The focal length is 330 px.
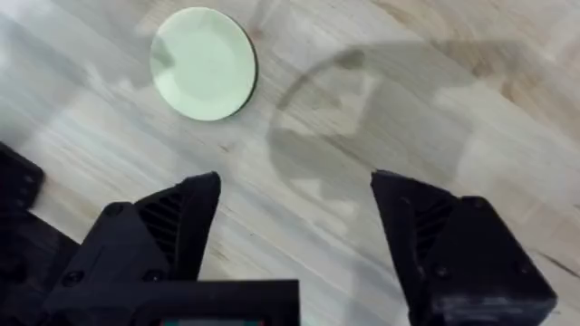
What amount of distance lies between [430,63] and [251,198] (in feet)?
0.788

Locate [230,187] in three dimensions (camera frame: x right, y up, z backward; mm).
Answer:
(-75, -35, -391)

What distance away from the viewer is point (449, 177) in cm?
34.8

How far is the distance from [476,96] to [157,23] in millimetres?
333

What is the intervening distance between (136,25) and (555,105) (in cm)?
42.9

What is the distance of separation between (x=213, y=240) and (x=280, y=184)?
4.65 inches

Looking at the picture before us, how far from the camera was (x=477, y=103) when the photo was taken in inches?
12.77

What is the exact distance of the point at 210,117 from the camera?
0.361 meters

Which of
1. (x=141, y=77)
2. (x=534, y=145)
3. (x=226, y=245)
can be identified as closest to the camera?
(x=534, y=145)

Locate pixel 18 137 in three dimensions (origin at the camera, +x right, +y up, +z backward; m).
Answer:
(-0.347, 0.027, -0.416)

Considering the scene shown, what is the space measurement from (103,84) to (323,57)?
9.93 inches

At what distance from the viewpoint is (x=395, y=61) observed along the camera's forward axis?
325mm

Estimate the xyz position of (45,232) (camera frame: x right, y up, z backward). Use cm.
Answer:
(-33.7, -10.1, -44.8)

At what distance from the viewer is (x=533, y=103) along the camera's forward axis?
1.039ft

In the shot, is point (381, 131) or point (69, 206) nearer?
point (381, 131)

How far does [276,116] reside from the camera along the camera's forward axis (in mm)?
359

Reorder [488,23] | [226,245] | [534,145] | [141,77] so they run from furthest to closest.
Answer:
1. [226,245]
2. [141,77]
3. [534,145]
4. [488,23]

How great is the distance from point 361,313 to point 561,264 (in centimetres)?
22.6

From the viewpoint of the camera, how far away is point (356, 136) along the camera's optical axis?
35.1 centimetres

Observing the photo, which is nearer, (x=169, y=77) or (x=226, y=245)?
(x=169, y=77)

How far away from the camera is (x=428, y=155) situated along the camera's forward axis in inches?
13.60

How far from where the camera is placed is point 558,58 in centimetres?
30.3

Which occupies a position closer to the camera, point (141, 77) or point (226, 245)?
point (141, 77)
